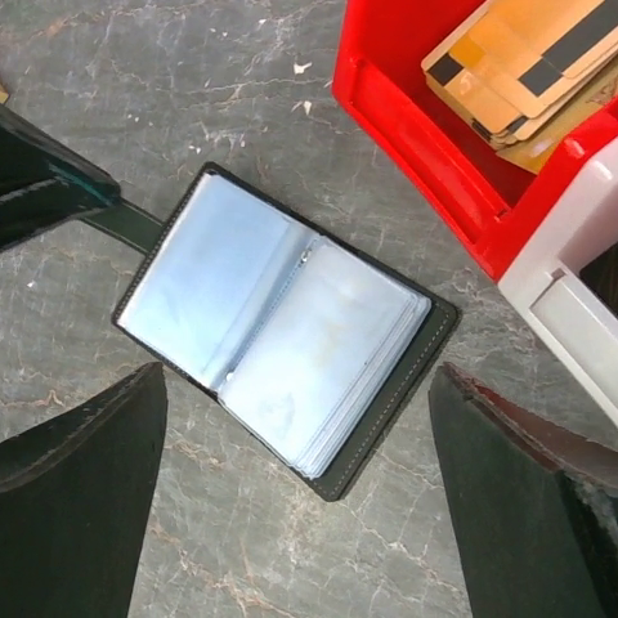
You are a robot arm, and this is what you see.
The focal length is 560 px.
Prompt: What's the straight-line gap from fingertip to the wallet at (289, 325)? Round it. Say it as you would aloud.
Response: twelve centimetres

